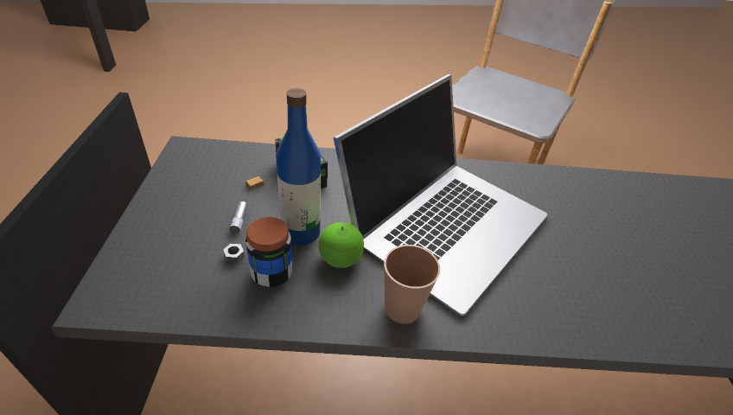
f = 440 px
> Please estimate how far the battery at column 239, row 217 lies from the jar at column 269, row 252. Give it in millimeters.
roughly 186 mm
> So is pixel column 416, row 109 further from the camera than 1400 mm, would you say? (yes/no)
no
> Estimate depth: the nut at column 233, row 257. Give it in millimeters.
It's 797 mm away.
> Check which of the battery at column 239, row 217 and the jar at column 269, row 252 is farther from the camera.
Probably the battery.
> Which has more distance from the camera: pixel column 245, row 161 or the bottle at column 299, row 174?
Pixel column 245, row 161, it's more distant.
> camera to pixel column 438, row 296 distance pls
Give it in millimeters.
It's 774 mm away.
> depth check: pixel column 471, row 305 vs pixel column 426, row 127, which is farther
Pixel column 426, row 127 is more distant.
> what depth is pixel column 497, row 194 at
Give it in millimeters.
That's 996 mm.
